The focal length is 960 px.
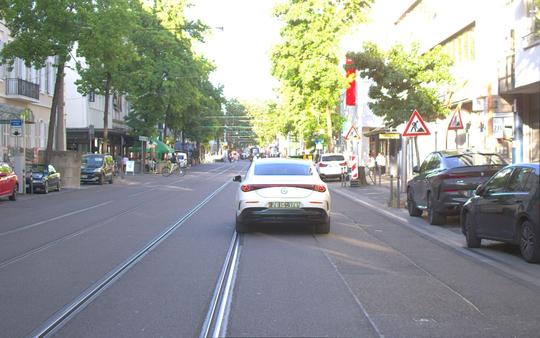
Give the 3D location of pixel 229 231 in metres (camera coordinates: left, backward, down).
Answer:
(0.76, -19.01, 1.29)

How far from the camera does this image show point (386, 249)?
15.8m

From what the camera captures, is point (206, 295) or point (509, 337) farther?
point (206, 295)

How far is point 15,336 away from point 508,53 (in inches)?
1204

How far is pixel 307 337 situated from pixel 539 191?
698 centimetres

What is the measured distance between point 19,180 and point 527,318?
28.1 m

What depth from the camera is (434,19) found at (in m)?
52.8

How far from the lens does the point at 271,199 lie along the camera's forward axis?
17.4 m

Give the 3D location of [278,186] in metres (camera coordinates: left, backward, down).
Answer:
(-0.18, -17.52, 0.38)

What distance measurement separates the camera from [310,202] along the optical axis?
17.4 meters

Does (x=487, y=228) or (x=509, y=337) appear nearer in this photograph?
(x=509, y=337)

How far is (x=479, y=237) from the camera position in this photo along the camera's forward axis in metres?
16.3

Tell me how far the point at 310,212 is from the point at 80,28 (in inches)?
1202

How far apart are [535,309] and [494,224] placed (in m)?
6.00

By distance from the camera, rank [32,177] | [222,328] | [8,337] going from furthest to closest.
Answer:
[32,177] → [222,328] → [8,337]

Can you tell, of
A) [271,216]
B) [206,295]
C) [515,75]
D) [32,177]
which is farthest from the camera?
[32,177]

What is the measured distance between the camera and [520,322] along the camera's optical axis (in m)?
8.94

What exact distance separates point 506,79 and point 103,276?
88.2 ft

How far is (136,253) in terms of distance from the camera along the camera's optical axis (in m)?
14.7

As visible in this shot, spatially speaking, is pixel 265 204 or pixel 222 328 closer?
pixel 222 328

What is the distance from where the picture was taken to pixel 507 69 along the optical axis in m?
36.0

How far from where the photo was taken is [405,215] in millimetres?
24881

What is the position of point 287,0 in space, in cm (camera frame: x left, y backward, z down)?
(-133, -6543, -1109)
